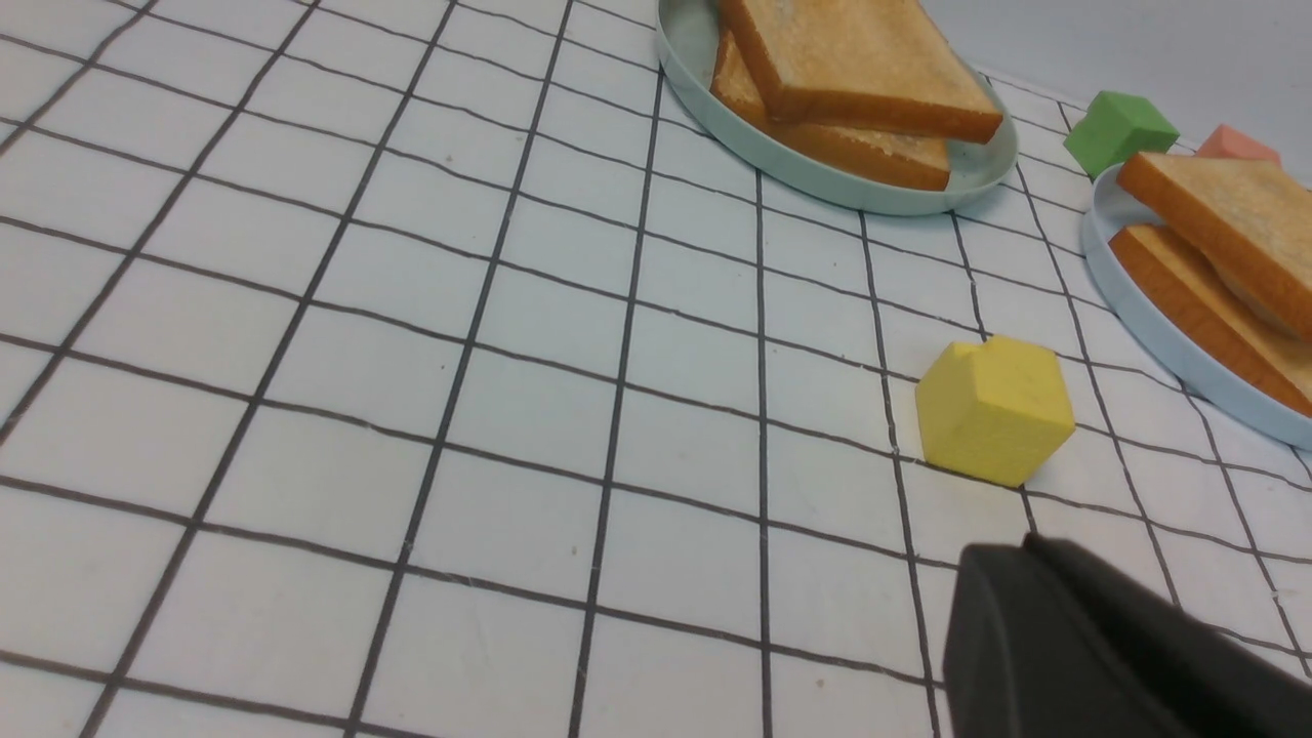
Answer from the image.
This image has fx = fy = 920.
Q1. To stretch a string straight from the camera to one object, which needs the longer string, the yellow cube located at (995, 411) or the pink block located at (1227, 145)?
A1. the pink block

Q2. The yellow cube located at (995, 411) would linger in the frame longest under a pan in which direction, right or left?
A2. right

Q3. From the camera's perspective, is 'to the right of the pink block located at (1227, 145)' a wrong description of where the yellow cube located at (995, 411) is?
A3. yes

